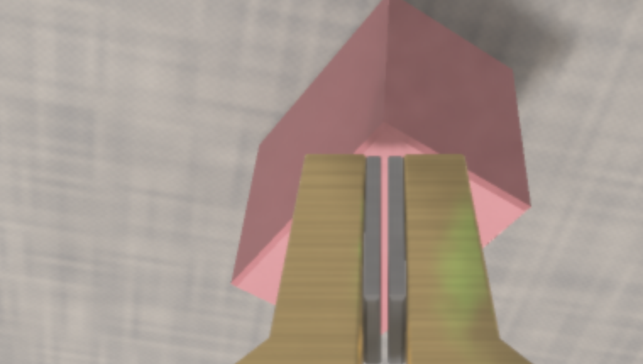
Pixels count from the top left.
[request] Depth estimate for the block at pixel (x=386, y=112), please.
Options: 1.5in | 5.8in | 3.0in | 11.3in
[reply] 5.8in
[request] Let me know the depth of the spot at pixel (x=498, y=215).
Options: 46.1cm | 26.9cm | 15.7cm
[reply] 15.7cm
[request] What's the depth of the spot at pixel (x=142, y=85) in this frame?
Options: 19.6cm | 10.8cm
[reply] 19.6cm
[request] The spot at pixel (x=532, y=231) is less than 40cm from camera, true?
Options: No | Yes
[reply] Yes
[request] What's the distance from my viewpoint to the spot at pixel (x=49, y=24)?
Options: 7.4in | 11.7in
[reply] 7.4in
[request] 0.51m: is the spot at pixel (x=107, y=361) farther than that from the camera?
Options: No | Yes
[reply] No
